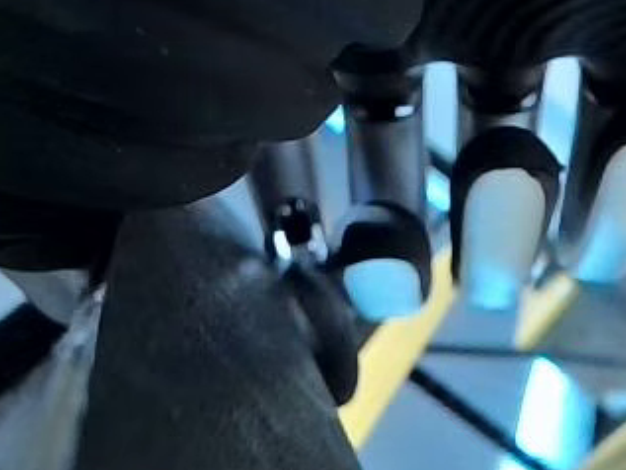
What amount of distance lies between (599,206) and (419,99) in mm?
36

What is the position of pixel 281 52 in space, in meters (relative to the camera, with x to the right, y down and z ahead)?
(-0.003, -0.018, 0.064)

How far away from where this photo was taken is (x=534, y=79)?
9.0cm

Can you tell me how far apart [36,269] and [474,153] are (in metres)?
0.067

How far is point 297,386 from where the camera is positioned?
8.9cm

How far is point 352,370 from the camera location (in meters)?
0.119

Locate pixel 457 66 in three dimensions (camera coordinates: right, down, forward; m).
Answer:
(0.021, -0.025, 0.089)

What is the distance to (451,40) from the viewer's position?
8.2 cm

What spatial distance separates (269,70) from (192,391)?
3.5 cm

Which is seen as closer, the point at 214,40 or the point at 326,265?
the point at 214,40

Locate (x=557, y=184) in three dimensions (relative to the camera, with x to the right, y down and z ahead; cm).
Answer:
(4.1, -0.9, 9.8)

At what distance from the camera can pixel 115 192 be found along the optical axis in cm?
7.3

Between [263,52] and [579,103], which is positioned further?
[579,103]

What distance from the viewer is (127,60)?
6.1cm

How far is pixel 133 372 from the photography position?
0.061m

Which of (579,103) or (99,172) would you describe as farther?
(579,103)

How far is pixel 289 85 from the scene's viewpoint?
69 millimetres

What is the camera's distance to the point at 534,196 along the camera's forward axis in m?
0.097

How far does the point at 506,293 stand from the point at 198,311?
0.060 metres

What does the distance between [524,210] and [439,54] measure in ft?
0.098
